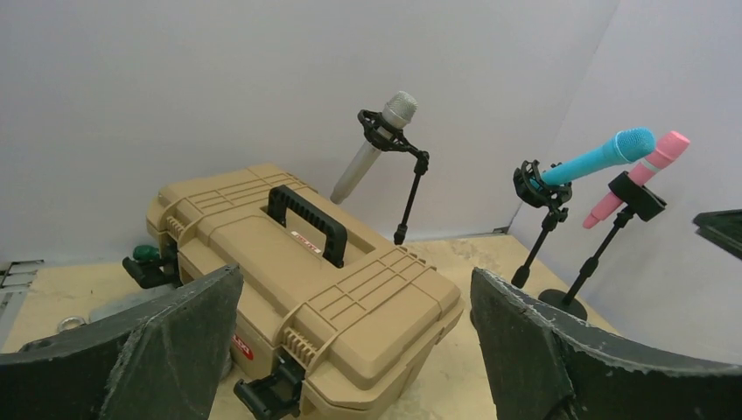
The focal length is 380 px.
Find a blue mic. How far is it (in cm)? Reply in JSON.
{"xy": [629, 146], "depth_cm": 51.9}
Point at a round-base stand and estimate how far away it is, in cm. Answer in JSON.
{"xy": [552, 293], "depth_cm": 88.7}
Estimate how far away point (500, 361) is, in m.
0.11
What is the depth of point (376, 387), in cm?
37.8
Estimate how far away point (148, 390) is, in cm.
8.5
